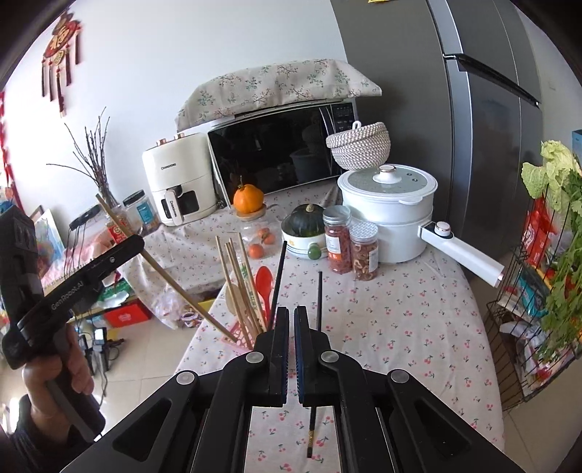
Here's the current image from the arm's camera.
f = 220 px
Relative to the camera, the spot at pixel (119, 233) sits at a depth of 0.632 m.
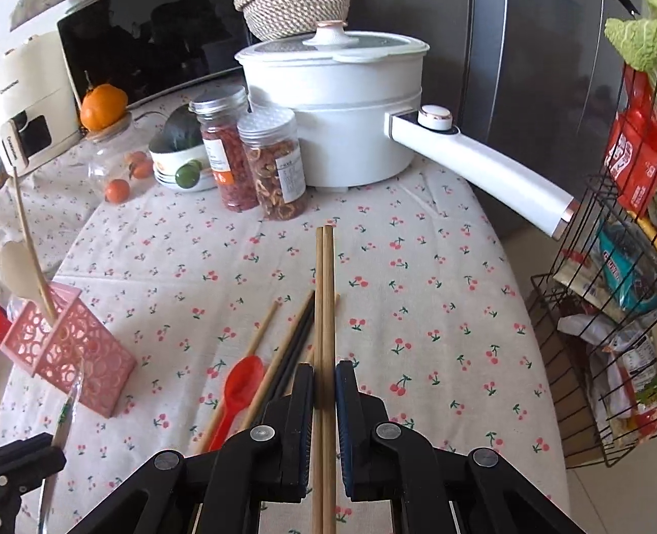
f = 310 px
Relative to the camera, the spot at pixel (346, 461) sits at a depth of 0.070 m.
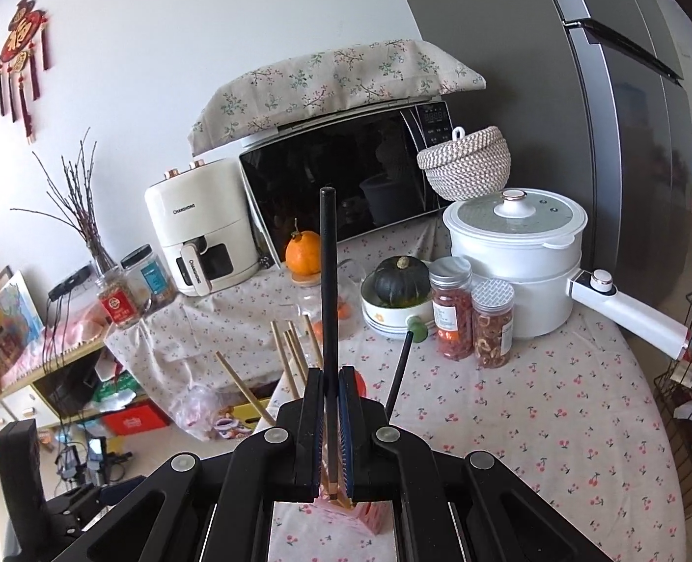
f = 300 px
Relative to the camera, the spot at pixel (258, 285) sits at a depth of 0.668 m.
